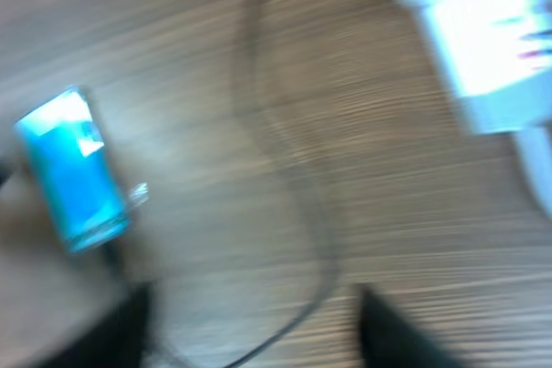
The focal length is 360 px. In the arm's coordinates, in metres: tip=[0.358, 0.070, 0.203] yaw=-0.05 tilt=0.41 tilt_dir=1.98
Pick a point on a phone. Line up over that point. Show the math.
Phone: at (57, 131)
Spot straight below the gripper: (304, 194)
Error right in the picture: about -0.232 m
Error up in the picture: about 0.054 m
Picture right, in the arm's axes = (cos(yaw), sin(yaw)) = (cos(-0.05), sin(-0.05)) = (0.999, -0.050)
Picture up, in the arm's axes = (-sin(yaw), cos(yaw)) = (0.050, 0.999)
Move = error right * picture right + error up * picture up = -0.232 * (0.999, -0.050) + 0.054 * (0.050, 0.999) = (-0.229, 0.066) m
Goal = tip + move = (0.358, 0.070) + (-0.229, 0.066) = (0.129, 0.136) m
Distance to move = sqrt((-0.229)^2 + 0.066^2) = 0.238 m
Lined up before moving (within 0.02 m)? 0.238 >= 0.02, so no
